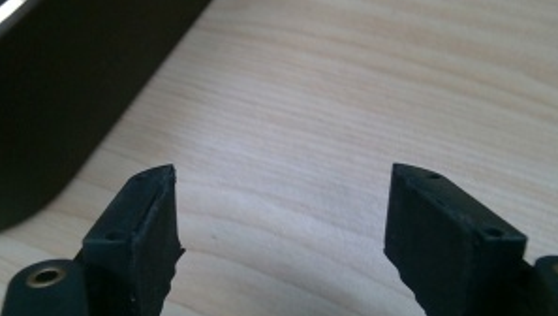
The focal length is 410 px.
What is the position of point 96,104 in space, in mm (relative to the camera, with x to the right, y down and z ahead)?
(-68, -20, 148)

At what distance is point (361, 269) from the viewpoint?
0.444 feet

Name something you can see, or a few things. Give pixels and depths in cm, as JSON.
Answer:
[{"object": "tray wall", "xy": [19, 108], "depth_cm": 11.6}]

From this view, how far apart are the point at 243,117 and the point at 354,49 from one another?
0.062 m

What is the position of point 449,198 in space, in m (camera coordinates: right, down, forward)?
(0.033, 0.008, 0.082)

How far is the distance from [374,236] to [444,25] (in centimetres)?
11.3

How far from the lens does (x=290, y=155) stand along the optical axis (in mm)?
158

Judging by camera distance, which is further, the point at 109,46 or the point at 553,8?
the point at 553,8

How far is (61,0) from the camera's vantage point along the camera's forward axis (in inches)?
4.58

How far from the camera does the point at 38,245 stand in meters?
0.137

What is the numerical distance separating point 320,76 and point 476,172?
0.236 ft

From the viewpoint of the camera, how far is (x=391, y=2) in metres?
0.204

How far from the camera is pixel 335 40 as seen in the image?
19.0 cm

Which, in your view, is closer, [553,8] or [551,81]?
[551,81]

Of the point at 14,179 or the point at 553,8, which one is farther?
the point at 553,8

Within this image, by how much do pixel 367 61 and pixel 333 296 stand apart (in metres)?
0.104

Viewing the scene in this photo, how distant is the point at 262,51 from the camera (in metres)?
0.186

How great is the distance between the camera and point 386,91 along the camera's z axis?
17.5cm
